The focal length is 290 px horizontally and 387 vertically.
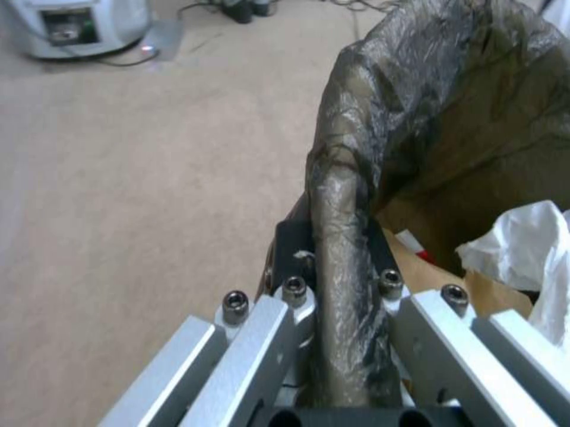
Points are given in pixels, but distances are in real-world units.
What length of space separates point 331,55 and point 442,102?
1.221 m

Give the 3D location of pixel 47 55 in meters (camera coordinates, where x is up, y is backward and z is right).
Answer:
(0.437, -1.039, -0.868)

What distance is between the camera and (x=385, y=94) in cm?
13.3

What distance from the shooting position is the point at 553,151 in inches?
7.23

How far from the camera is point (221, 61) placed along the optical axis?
117.7 cm

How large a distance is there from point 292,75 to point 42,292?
933 millimetres

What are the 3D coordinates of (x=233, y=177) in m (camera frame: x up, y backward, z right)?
(0.080, -0.801, -0.144)

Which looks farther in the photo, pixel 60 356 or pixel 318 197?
pixel 60 356

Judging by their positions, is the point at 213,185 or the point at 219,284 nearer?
the point at 219,284

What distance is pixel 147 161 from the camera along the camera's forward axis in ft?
2.665

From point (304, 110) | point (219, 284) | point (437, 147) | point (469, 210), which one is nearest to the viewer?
point (437, 147)

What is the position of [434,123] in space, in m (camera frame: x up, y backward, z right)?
(0.040, -0.169, 0.087)

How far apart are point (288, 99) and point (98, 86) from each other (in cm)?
67.4

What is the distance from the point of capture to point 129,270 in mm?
613

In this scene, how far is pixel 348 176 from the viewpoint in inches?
4.55

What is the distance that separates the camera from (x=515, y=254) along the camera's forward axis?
0.202m

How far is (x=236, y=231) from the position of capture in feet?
2.277

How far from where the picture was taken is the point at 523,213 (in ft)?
0.657

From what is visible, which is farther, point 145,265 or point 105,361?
point 145,265

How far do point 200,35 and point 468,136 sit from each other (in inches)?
53.19

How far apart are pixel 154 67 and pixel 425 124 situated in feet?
3.907

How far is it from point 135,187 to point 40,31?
0.672 m

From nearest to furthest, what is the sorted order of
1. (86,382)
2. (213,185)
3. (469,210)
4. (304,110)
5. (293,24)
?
(469,210) < (86,382) < (213,185) < (304,110) < (293,24)
